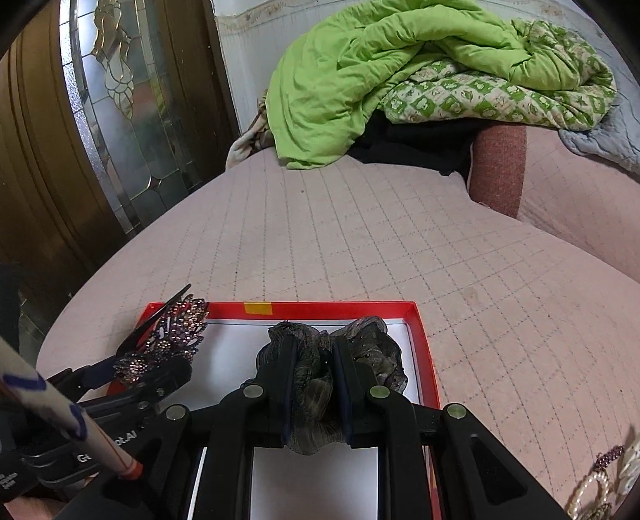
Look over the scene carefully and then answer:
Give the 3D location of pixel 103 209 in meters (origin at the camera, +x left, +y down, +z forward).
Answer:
(0.654, -0.170, 0.556)

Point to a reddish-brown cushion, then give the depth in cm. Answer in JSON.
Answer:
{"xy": [498, 165], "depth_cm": 35.3}

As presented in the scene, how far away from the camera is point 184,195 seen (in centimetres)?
81.0

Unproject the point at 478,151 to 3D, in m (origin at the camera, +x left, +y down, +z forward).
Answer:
(-0.302, -0.211, 0.385)

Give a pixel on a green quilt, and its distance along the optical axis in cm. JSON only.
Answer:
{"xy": [398, 66], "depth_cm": 39.0}

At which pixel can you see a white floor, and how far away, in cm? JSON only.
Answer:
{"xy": [223, 357], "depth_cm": 19.9}

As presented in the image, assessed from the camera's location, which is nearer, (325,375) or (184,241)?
(325,375)

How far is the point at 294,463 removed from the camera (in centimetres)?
13.4

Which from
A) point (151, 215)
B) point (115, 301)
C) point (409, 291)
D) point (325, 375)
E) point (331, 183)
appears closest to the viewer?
point (325, 375)

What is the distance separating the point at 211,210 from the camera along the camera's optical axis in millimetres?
424

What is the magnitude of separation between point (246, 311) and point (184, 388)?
93 mm

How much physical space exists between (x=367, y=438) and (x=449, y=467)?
26mm

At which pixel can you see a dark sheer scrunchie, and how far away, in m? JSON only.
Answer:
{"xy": [369, 355], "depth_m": 0.120}

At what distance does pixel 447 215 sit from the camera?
34.9 centimetres

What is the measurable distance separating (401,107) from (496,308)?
39.9cm

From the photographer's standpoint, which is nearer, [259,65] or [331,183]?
[331,183]

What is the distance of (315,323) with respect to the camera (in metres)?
0.217

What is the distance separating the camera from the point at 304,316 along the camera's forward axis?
216mm

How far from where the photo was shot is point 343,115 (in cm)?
43.7

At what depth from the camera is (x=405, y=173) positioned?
43.3 cm

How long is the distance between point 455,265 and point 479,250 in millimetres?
56
